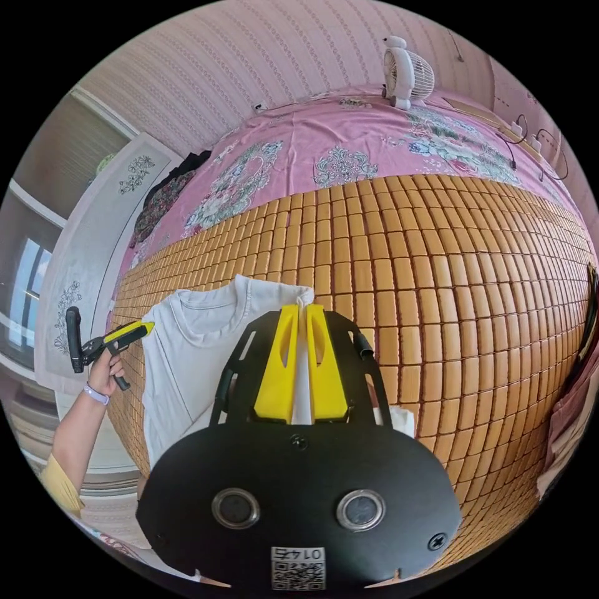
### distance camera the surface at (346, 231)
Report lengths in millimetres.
Roughly 211 mm.

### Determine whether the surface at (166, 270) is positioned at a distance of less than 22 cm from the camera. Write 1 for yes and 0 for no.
0

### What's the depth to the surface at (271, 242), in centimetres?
Looks like 25.7 cm.

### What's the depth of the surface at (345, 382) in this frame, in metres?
Somewhere near 0.068 m.

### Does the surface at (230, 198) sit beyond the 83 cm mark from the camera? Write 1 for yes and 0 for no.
0

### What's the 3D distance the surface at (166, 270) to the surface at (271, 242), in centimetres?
My estimate is 34.6 cm.

